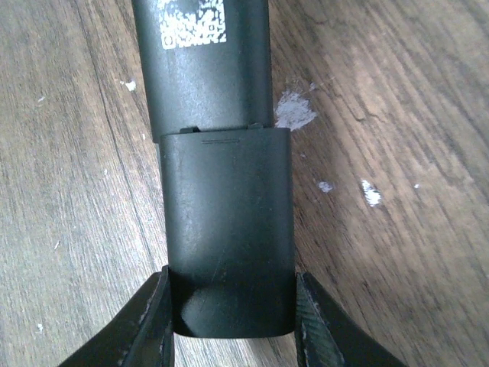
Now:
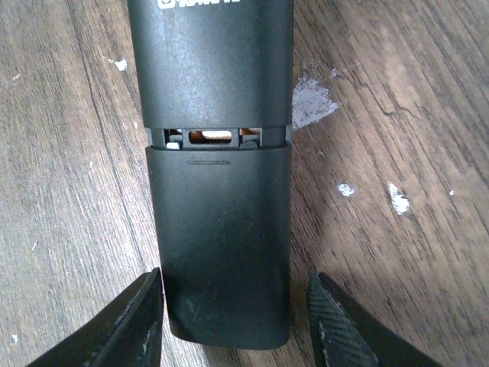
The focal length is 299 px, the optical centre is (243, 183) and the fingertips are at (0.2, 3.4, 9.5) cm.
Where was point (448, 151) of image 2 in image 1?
[412, 150]
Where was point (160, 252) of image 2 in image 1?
[168, 243]
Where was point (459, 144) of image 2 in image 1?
[421, 144]
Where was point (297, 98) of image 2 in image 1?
[282, 109]
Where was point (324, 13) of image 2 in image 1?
[303, 36]
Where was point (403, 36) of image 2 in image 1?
[370, 53]
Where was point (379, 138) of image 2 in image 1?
[352, 140]
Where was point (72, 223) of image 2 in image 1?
[90, 224]
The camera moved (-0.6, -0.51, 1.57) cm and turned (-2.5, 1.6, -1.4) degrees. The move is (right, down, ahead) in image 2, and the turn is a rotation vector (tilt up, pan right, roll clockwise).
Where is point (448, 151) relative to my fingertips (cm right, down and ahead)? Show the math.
In image 1: (412, 150)
Lens distortion: small
Without the rotation = (412, 150) rotated by (2.5, -1.6, 1.4) degrees = (403, 141)
Shift in x = 403 − 448 = -45 px
Pixels from centre = 403 − 243 = 160 px
Depth = (focal length × move right − pixels from centre × move ahead) / shift = (299 × (-0.6) − 160 × 1.57) / (-45) = (-179.4 − 251.2) / (-45) = -430.6 / (-45) = 9.6 cm
Right of the camera = (x − centre x) × depth / focal length = (448 − 243) × 9.6 / 299 = 6.6 cm
Down from the camera = (y − centre y) × depth / focal length = (151 − 183) × 9.6 / 299 = -1.0 cm
Offset = (right, down, depth) − fingertips = (6.6, -1.0, 9.6) − (0.2, 3.4, 9.5) = (6.4, -4.4, 0.1) cm
Between the fingers? no
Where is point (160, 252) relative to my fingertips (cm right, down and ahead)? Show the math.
In image 1: (168, 243)
Lens distortion: small
Without the rotation = (168, 243) rotated by (2.5, -1.6, 1.4) degrees = (158, 228)
Shift in y = 228 − 252 = -24 px
Pixels from centre = 228 − 183 = 45 px
Depth = (focal length × move down − pixels from centre × move ahead) / shift = (299 × (-0.51) − 45 × 1.57) / (-24) = (-152.49 − 70.65) / (-24) = -223.14 / (-24) = 9.3 cm
Right of the camera = (x − centre x) × depth / focal length = (160 − 243) × 9.3 / 299 = -2.6 cm
Down from the camera = (y − centre y) × depth / focal length = (252 − 183) × 9.3 / 299 = 2.1 cm
Offset = (right, down, depth) − fingertips = (-2.6, 2.1, 9.3) − (0.2, 3.4, 9.5) = (-2.8, -1.3, -0.2) cm
Between the fingers? maybe
